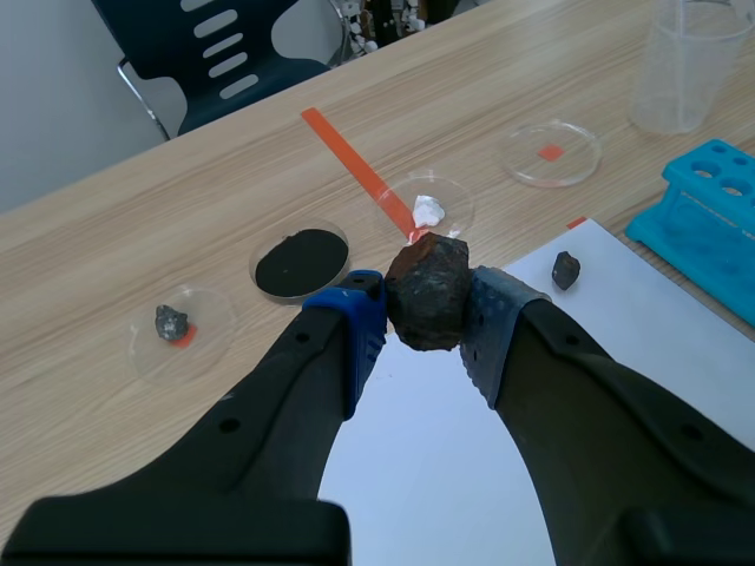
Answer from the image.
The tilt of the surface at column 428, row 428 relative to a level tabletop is 0 deg.
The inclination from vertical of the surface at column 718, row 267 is 77 deg.
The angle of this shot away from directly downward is 38 deg.
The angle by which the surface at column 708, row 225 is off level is 78 deg.
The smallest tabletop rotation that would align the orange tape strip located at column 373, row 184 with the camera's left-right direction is 61 deg.
